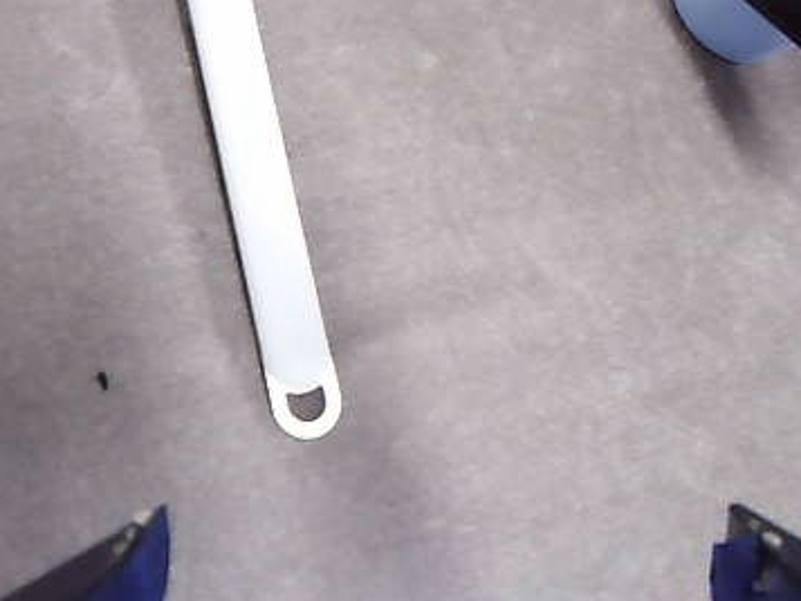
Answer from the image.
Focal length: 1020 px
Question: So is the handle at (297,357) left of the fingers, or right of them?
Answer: left

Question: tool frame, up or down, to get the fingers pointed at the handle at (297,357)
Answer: down

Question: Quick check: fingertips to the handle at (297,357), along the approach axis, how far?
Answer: 14.7 cm

